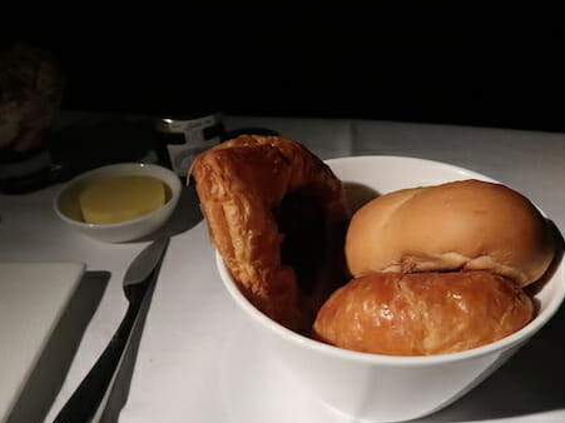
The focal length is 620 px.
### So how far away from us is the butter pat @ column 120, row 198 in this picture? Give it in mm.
386 mm.

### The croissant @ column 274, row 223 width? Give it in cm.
5.9 cm.

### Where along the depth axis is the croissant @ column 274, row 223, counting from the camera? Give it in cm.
26.1 cm.

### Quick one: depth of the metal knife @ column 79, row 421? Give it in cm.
26.0 cm.

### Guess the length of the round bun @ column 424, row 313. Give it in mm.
84 mm.

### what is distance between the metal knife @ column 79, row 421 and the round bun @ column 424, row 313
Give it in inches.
6.0 in.

